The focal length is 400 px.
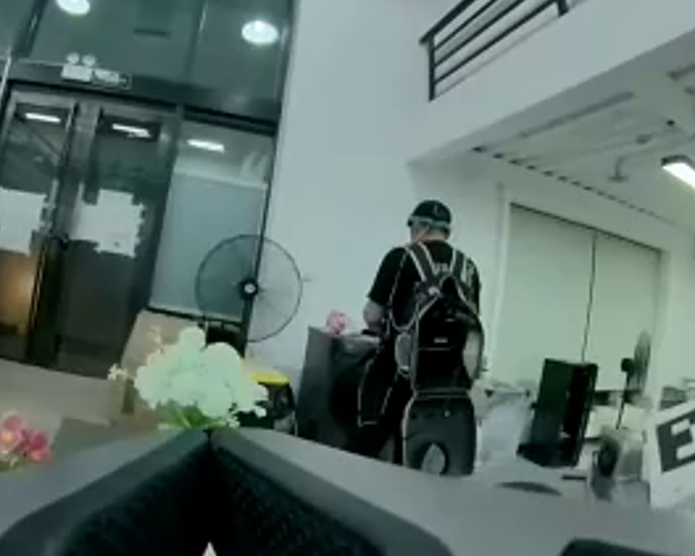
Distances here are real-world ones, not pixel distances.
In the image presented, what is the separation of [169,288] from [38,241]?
4.275 feet

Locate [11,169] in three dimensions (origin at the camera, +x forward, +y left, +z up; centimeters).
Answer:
(264.0, 296.0, 95.4)

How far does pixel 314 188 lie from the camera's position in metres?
3.555

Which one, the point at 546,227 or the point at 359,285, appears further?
the point at 546,227

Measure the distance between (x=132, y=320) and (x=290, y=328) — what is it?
1411 mm

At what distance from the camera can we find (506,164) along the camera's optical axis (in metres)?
4.474

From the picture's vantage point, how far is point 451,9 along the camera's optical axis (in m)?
3.523

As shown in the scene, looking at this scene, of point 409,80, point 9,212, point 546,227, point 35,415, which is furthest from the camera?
point 546,227

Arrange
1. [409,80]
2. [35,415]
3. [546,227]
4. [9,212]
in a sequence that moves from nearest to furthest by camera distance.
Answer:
[35,415]
[9,212]
[409,80]
[546,227]

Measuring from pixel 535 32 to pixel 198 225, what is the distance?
315.7cm

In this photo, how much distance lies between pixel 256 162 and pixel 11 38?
114.11 inches

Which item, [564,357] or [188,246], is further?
[564,357]

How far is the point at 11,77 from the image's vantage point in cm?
250.8

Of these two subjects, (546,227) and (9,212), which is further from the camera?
(546,227)

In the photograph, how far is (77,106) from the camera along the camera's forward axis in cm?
286.6

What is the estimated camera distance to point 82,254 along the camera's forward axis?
2.963m

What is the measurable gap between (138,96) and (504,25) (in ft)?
10.673

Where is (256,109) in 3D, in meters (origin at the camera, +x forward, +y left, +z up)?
(3.539, 0.799, 1.611)

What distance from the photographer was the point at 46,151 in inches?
109.01

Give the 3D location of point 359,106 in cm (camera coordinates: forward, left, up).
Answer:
(373.4, -17.5, 162.8)

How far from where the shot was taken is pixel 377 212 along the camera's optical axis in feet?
12.521

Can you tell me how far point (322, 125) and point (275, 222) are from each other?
3.395 feet

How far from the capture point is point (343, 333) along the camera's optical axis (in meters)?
3.099
